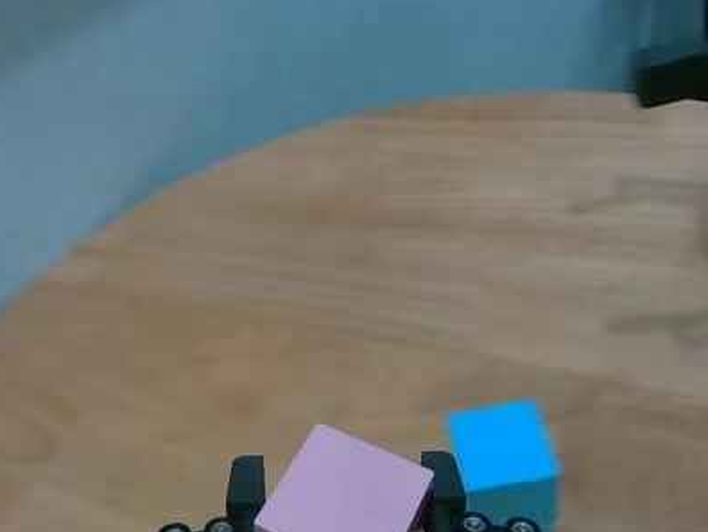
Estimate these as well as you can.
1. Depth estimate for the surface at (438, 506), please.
15.9 centimeters
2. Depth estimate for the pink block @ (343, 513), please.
14.9 centimeters
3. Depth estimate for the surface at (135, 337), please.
38.8 centimeters
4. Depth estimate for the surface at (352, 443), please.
16.1 centimeters
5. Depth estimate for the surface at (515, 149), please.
44.8 centimeters
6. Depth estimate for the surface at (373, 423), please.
31.8 centimeters
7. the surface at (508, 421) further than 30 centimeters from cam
no
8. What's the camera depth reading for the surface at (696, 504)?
26.7 centimeters
